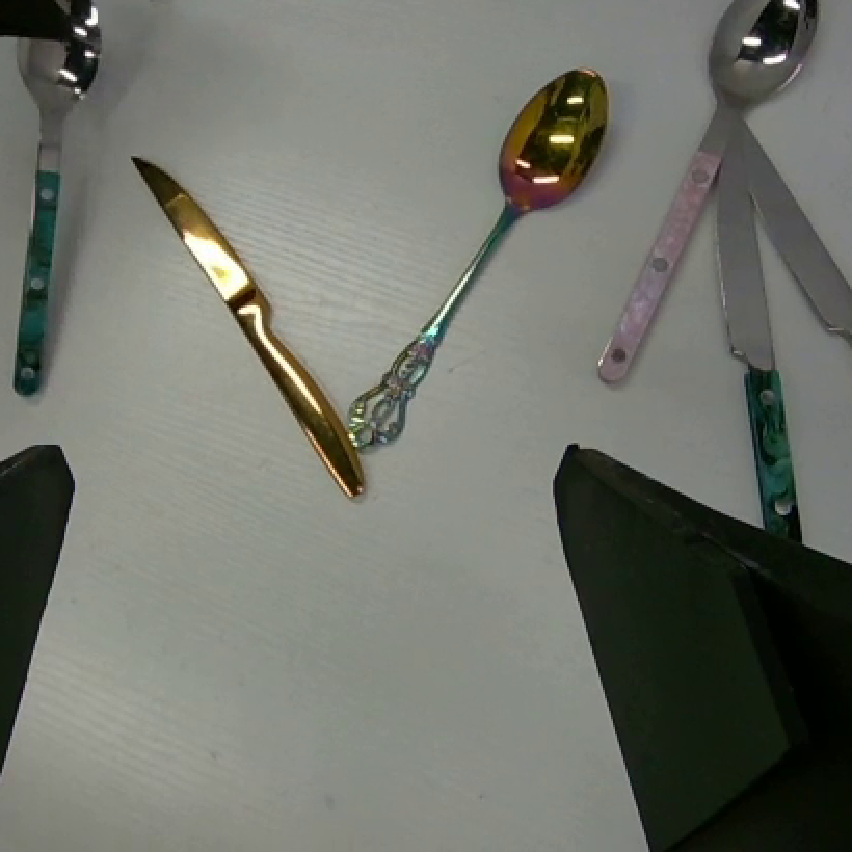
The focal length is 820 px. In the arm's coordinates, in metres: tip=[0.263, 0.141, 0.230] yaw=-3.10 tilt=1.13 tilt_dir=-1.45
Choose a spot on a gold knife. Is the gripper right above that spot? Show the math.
Gold knife: at (321, 420)
Where the gripper would land: (410, 530)
Error right in the picture ≈ -0.039 m
Error up in the picture ≈ 0.051 m
Picture right, in the arm's axes = (cos(yaw), sin(yaw)) = (cos(-3.10), sin(-3.10)) = (-0.999, -0.042)
Picture up, in the arm's axes = (-sin(yaw), cos(yaw)) = (0.042, -0.999)
Move = error right * picture right + error up * picture up = -0.039 * (-0.999, -0.042) + 0.051 * (0.042, -0.999) = (0.041, -0.049) m
Target = tip + move = (0.263, 0.141) + (0.041, -0.049) = (0.304, 0.092) m
Length of the move = sqrt(0.041^2 + (-0.049)^2) = 0.064 m
Lined up (within 0.02 m)? 0.064 >= 0.02, so no
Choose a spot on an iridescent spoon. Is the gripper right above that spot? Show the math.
Iridescent spoon: at (555, 136)
Where the gripper would land: (410, 530)
Error right in the picture ≈ 0.075 m
Error up in the picture ≈ 0.173 m
Picture right, in the arm's axes = (cos(yaw), sin(yaw)) = (cos(-3.10), sin(-3.10)) = (-0.999, -0.042)
Picture up, in the arm's axes = (-sin(yaw), cos(yaw)) = (0.042, -0.999)
Move = error right * picture right + error up * picture up = 0.075 * (-0.999, -0.042) + 0.173 * (0.042, -0.999) = (-0.068, -0.176) m
Target = tip + move = (0.263, 0.141) + (-0.068, -0.176) = (0.195, -0.035) m
Length of the move = sqrt((-0.068)^2 + (-0.176)^2) = 0.189 m
Lined up (within 0.02 m)? 0.189 >= 0.02, so no
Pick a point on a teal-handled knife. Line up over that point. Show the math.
Teal-handled knife: at (736, 219)
Where the gripper would land: (410, 530)
Error right in the picture ≈ 0.154 m
Error up in the picture ≈ 0.135 m
Picture right, in the arm's axes = (cos(yaw), sin(yaw)) = (cos(-3.10), sin(-3.10)) = (-0.999, -0.042)
Picture up, in the arm's axes = (-sin(yaw), cos(yaw)) = (0.042, -0.999)
Move = error right * picture right + error up * picture up = 0.154 * (-0.999, -0.042) + 0.135 * (0.042, -0.999) = (-0.148, -0.141) m
Target = tip + move = (0.263, 0.141) + (-0.148, -0.141) = (0.115, 0.000) m
Length of the move = sqrt((-0.148)^2 + (-0.141)^2) = 0.204 m
Already lined up (within 0.02 m)? 0.204 >= 0.02, so no
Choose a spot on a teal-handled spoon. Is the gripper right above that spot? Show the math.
Teal-handled spoon: at (57, 71)
Where the gripper would land: (410, 530)
Error right in the picture ≈ -0.169 m
Error up in the picture ≈ 0.231 m
Picture right, in the arm's axes = (cos(yaw), sin(yaw)) = (cos(-3.10), sin(-3.10)) = (-0.999, -0.042)
Picture up, in the arm's axes = (-sin(yaw), cos(yaw)) = (0.042, -0.999)
Move = error right * picture right + error up * picture up = -0.169 * (-0.999, -0.042) + 0.231 * (0.042, -0.999) = (0.179, -0.224) m
Target = tip + move = (0.263, 0.141) + (0.179, -0.224) = (0.442, -0.083) m
Length of the move = sqrt(0.179^2 + (-0.224)^2) = 0.287 m
Lined up (within 0.02 m)? 0.287 >= 0.02, so no
